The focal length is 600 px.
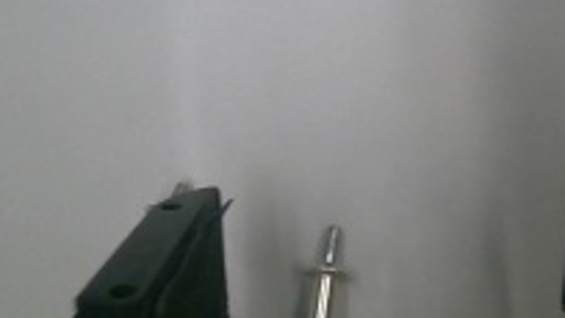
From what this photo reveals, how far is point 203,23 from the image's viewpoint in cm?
12.2

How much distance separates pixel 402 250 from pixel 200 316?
5.2 centimetres

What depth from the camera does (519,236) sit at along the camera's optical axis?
117 mm

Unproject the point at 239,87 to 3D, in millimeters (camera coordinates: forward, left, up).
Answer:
(122, 8, 14)

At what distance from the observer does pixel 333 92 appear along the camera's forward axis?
120 mm

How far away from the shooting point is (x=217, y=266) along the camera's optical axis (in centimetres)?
9.1

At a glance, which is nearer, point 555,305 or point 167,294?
point 167,294

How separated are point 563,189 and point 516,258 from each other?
0.056 feet

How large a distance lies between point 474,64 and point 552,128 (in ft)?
0.066

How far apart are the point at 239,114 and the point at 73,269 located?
0.046 metres

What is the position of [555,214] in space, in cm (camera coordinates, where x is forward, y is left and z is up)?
(11.7, -5.5, -1.1)

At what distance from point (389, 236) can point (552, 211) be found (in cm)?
3.4

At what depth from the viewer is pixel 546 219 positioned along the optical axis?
4.60 inches

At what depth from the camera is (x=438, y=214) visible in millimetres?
119

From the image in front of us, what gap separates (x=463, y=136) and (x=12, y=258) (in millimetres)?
94

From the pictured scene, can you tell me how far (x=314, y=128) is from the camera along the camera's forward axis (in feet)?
0.396

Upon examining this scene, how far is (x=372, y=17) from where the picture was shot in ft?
0.392

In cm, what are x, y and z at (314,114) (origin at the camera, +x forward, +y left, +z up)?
(12.1, -0.7, 0.9)

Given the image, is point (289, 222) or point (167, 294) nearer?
point (167, 294)

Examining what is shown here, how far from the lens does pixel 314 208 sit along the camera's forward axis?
4.76 inches
